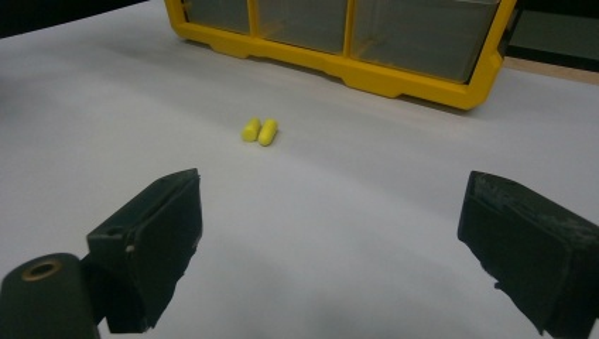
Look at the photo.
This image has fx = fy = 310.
- Of point (366, 233) and point (61, 43), which has the smaller depth?
= point (366, 233)
- Which is more close to camera, point (557, 263) or point (437, 72)?
= point (557, 263)
- depth from camera for point (225, 182)
(in centimetres) Leave out the unit.
= 22
- Point (122, 286) — depth (centimetres)? Leave out the unit.
= 6
- So how far away from us is point (264, 308) in this picture (centimetres)? Leave out the unit.
= 15
